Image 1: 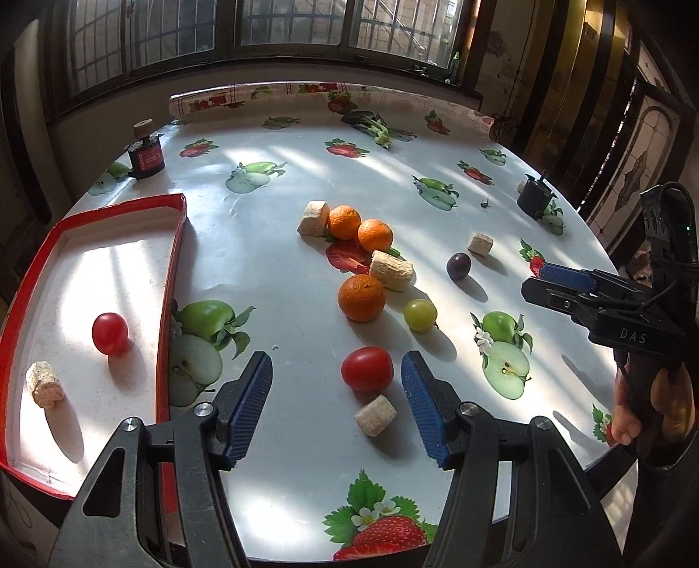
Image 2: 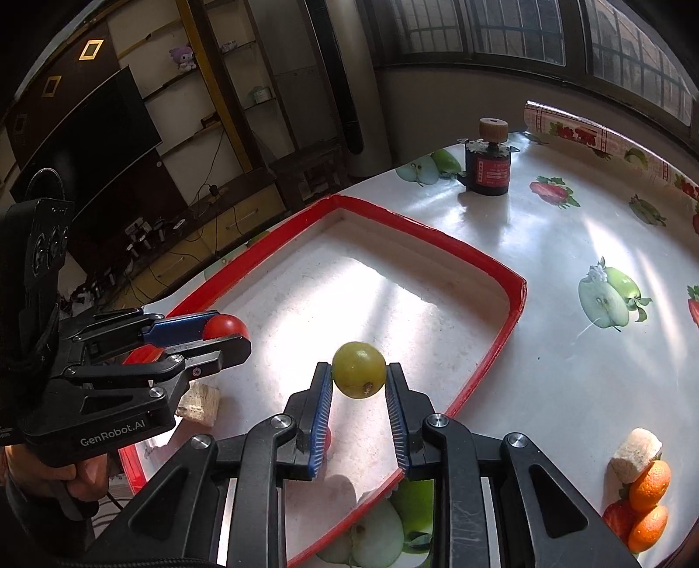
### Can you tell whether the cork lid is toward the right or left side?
Right

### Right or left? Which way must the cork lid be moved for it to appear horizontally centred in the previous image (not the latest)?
Right

